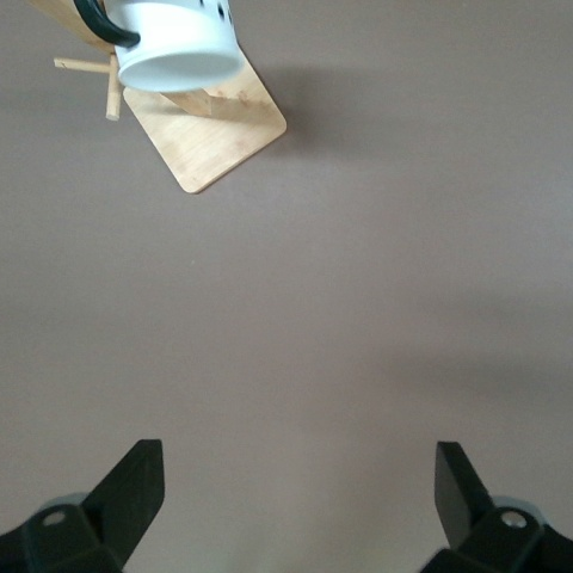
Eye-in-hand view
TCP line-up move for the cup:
Left 3 inches, up 8 inches.
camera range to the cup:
11 inches.
